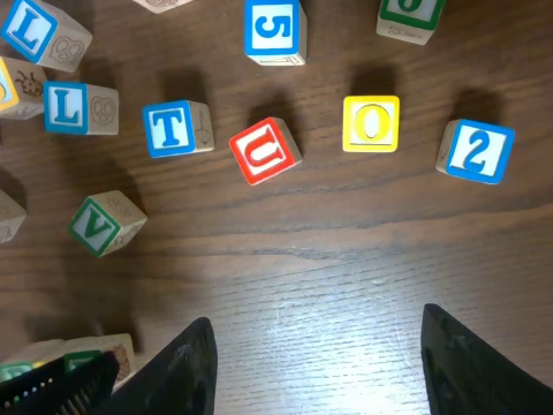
<question>To move the view from the red-lettered cube at (x=263, y=145) over to the yellow block at (x=371, y=111), should the frame pan right or left?</question>
<answer>Right</answer>
<question>To get the yellow block at (x=371, y=111) sliding away from the red-lettered cube at (x=263, y=145), which side of it do I hit, left or right, camera view?</question>
<answer>Left</answer>
